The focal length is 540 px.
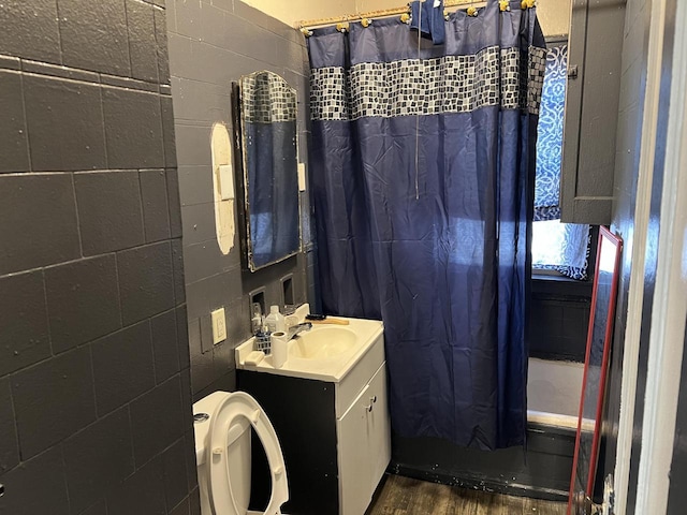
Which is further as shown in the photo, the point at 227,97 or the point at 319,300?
the point at 319,300

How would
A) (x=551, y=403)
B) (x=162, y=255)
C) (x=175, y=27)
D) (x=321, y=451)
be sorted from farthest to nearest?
1. (x=551, y=403)
2. (x=321, y=451)
3. (x=175, y=27)
4. (x=162, y=255)

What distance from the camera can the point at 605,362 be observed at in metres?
1.53

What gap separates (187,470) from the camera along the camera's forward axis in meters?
1.23

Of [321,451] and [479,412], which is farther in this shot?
[479,412]

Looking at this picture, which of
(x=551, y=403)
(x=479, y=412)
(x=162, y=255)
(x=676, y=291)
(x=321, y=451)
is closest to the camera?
(x=676, y=291)

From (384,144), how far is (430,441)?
4.91ft

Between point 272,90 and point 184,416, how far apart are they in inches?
57.4

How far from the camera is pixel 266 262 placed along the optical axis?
89.5 inches

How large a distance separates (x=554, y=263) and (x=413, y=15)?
1761 millimetres

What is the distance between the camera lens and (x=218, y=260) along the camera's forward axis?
2018 mm

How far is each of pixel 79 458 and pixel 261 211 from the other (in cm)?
137

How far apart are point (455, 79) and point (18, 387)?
2.05 meters

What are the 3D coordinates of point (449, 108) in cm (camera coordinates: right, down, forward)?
(46, -65, 236)

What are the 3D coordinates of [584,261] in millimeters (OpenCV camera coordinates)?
(1413, 22, 3158)

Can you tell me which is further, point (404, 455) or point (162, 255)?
point (404, 455)

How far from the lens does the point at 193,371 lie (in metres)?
1.90

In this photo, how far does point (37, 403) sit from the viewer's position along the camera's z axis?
867 mm

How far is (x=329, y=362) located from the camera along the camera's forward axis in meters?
2.13

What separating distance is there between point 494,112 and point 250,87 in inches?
39.5

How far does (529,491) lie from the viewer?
2602mm

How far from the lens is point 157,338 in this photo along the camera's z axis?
1.12m

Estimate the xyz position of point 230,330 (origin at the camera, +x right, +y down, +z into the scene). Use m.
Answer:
(-0.44, 0.29, 2.11)
